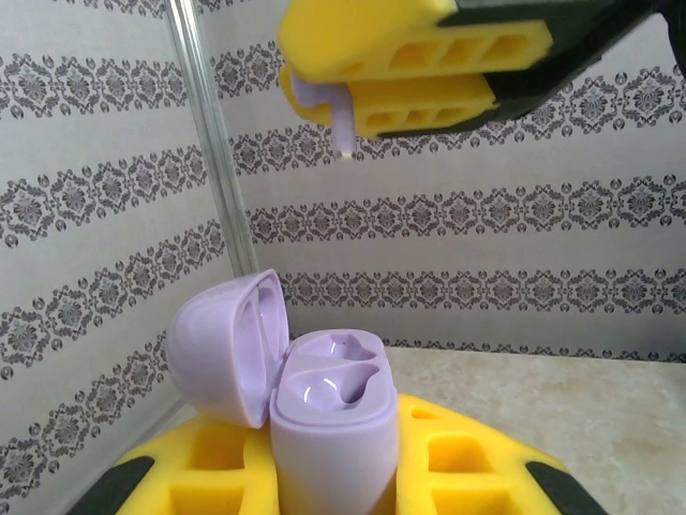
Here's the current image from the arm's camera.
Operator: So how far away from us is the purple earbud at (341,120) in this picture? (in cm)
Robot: 11.0 cm
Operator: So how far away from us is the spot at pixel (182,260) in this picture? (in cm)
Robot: 70.7 cm
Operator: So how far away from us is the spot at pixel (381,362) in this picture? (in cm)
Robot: 7.5 cm
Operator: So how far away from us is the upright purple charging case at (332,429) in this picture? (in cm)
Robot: 5.6 cm
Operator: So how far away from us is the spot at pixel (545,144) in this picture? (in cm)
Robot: 57.8 cm
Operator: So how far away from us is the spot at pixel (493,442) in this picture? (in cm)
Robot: 6.5 cm
